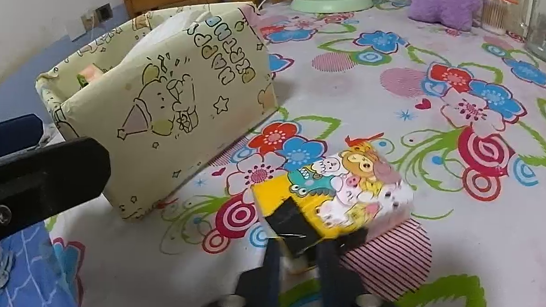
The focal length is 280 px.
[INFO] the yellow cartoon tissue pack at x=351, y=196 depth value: 0.137 m
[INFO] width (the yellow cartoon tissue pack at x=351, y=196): 0.051 m
